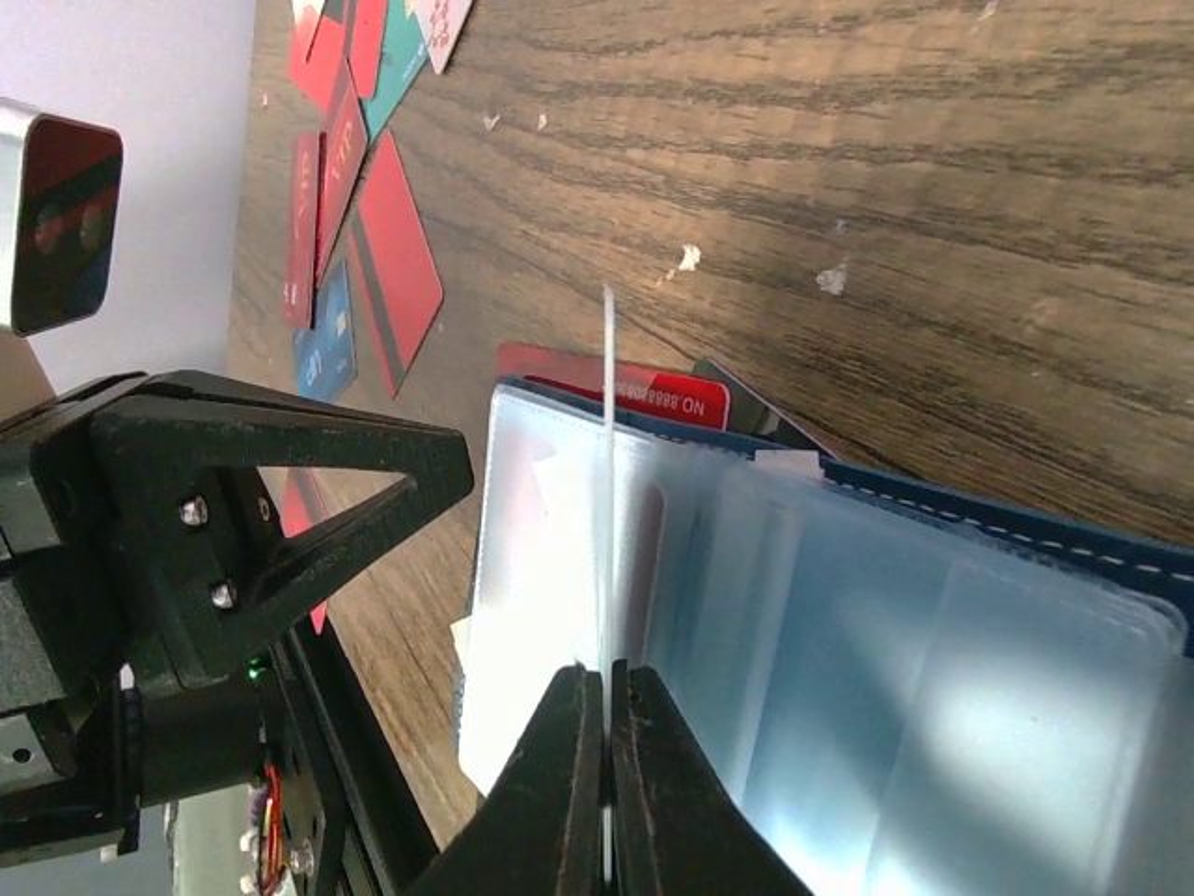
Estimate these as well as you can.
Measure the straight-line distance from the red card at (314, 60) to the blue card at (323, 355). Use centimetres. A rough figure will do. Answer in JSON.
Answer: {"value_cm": 14}
